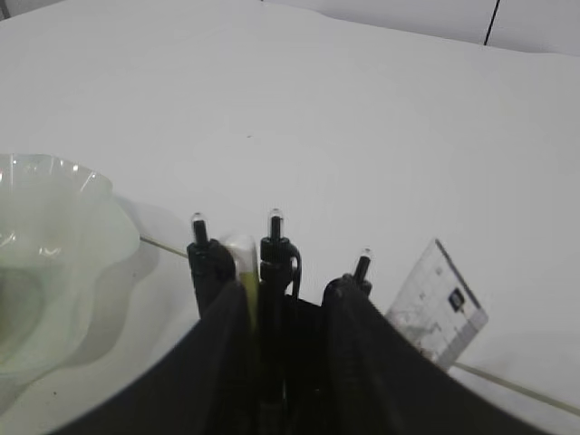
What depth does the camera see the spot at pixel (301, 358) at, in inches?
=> Around 6.8 in.
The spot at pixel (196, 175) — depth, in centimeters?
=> Around 40.6 cm.
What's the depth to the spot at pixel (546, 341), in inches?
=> Around 11.0 in.
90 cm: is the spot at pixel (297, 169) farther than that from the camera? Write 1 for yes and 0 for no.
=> 0
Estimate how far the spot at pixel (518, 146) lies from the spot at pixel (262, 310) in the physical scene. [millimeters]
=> Around 387 mm.
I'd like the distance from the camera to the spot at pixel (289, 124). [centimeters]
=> Around 48.1 cm.
